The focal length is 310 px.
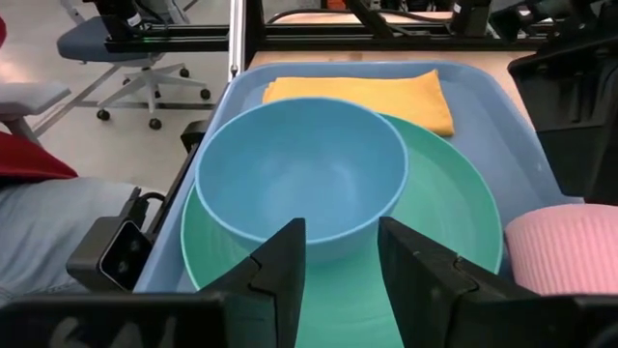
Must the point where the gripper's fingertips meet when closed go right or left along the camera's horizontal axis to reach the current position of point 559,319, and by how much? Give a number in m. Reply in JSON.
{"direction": "right", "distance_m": 0.019}

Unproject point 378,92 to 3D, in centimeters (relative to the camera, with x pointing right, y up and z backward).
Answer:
(8.9, 11.0, -41.0)

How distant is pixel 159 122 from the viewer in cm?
184.1

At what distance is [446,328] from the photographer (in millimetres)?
62

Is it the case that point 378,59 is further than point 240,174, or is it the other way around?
point 378,59

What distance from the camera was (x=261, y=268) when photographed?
6.7cm

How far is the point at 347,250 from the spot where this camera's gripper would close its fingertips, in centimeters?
9.2

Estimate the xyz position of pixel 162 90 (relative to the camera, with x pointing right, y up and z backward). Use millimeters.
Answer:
(-1016, 588, -2136)

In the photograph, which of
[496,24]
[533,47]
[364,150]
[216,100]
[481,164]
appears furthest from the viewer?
[216,100]

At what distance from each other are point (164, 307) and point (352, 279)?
0.219 meters

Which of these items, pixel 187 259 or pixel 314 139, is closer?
pixel 187 259

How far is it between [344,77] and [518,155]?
0.237 meters

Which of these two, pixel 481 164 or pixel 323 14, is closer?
pixel 481 164

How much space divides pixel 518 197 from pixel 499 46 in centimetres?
33.1

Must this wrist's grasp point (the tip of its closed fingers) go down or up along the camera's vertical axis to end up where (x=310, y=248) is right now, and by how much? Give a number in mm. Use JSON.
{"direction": "down", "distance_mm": 22}

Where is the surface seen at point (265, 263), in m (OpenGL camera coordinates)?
(-0.010, -0.020, -0.070)

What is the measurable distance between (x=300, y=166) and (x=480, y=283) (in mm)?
221

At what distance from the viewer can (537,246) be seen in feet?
0.632

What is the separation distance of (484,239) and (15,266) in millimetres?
689

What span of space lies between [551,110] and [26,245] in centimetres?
72.7

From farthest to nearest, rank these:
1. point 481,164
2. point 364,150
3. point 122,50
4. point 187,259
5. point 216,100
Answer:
point 216,100, point 122,50, point 481,164, point 364,150, point 187,259

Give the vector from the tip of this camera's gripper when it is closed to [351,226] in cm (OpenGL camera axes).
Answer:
(2.1, -2.0, -13.0)

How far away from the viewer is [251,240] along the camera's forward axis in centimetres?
17.6

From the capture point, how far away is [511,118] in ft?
1.137

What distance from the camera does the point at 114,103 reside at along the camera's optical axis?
2048 millimetres

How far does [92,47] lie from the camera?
1534 mm

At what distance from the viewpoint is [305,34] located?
0.557 m
